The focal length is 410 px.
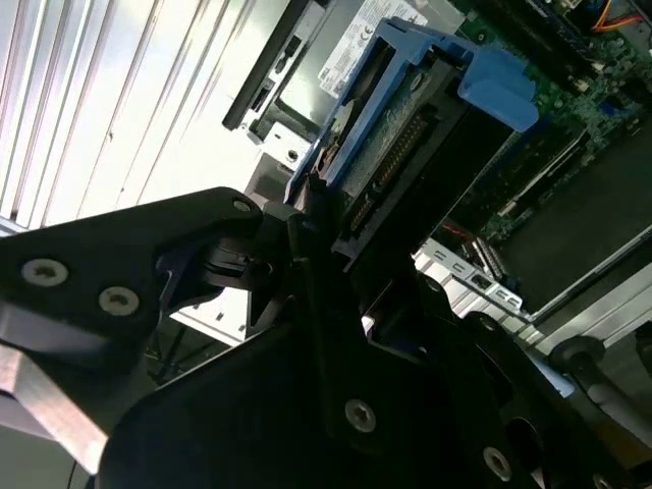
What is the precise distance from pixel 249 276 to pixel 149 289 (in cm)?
3.8

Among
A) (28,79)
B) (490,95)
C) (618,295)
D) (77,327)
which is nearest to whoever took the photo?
(77,327)

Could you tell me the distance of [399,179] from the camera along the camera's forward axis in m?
0.113

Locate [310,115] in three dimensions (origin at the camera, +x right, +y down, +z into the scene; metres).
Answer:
(-0.011, -0.097, 0.308)

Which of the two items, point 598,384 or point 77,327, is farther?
point 598,384

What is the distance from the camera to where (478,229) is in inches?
17.09

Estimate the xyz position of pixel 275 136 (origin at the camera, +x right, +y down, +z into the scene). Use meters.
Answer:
(-0.036, -0.080, 0.304)

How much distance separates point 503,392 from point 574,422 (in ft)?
0.051

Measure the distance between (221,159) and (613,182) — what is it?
0.435m

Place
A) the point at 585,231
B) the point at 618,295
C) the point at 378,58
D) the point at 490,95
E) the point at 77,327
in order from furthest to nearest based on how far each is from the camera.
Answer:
the point at 618,295
the point at 585,231
the point at 378,58
the point at 490,95
the point at 77,327

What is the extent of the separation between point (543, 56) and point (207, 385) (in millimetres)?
461

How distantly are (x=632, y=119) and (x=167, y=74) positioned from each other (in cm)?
50.8

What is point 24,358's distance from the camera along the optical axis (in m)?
0.062

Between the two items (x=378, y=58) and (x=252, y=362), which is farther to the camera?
(x=378, y=58)

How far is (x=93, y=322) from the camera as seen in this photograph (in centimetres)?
6.3

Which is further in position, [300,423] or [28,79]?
[28,79]

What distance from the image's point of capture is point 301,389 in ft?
0.236

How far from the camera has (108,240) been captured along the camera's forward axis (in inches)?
3.07

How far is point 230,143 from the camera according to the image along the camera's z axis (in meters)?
0.488

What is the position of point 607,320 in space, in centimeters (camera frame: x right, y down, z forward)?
(42.9, 11.8, 60.5)

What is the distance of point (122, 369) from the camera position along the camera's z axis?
0.217ft

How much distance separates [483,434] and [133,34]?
19.59 inches

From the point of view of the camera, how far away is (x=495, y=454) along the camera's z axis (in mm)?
70
